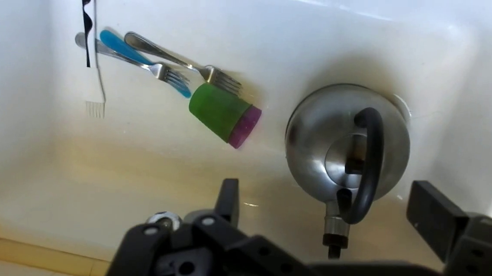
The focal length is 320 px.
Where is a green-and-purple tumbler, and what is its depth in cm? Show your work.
Pixel: (224, 112)
Edges: (194, 93), (251, 131)
Apparent span = √((251 − 194)² + (131 − 93)²) = 69 px
Physical span ≈ 11.6 cm
Distance from the camera = focal length × physical span / apparent span = 320 × 11.6 / 69 = 53.8 cm
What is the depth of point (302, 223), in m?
0.583
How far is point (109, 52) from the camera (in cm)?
54.1
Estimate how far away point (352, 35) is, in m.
0.494
